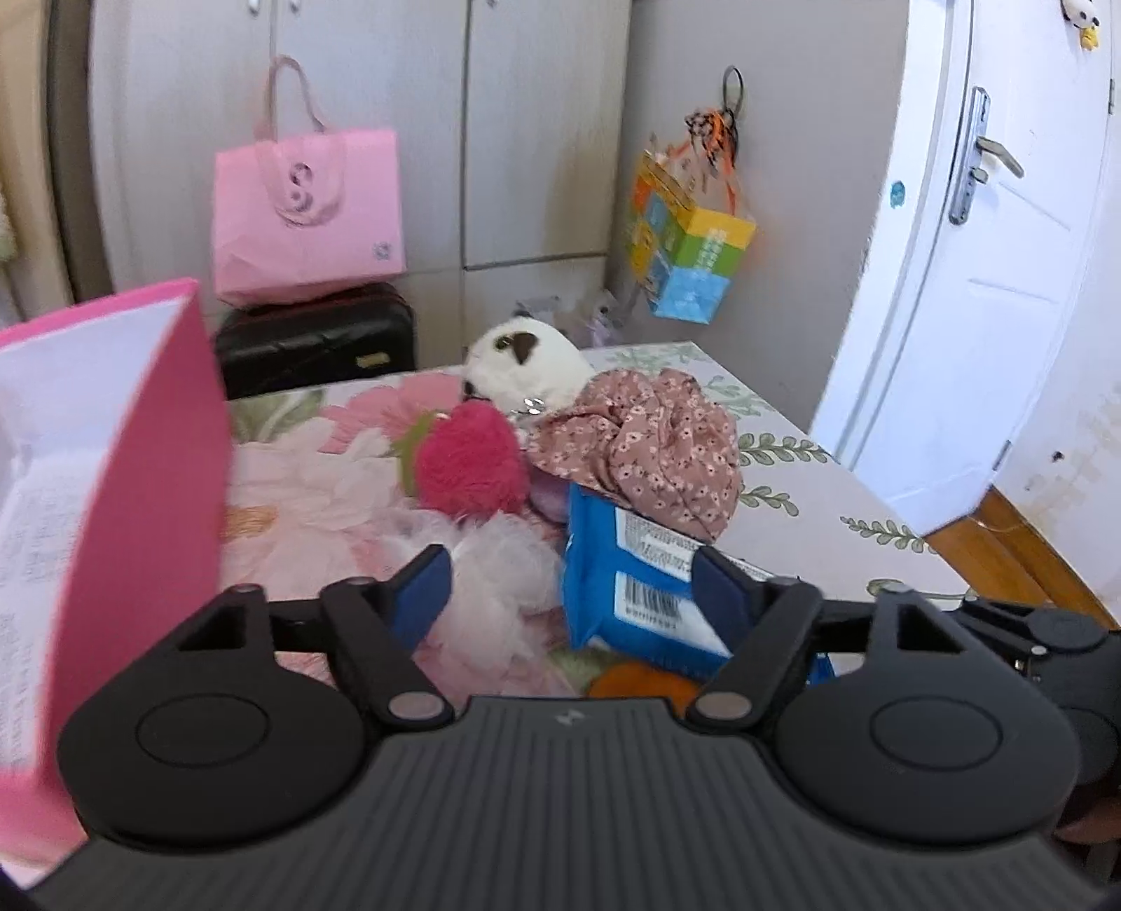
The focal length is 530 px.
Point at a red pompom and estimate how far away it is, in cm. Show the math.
Position in the image: (473, 469)
Edge pixels: (415, 460), (521, 455)
Span in the image = √((521 − 415)² + (460 − 455)²) = 106 px
Real span ≈ 4.8 cm
Depth = focal length × real span / span in the image = 530 × 4.8 / 106 = 24.0 cm
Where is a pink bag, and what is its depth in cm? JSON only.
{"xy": [305, 210], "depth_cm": 68.9}
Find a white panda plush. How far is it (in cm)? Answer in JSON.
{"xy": [523, 359], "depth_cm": 28.4}
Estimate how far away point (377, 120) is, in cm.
75.4
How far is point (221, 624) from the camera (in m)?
0.077
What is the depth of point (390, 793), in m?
0.041
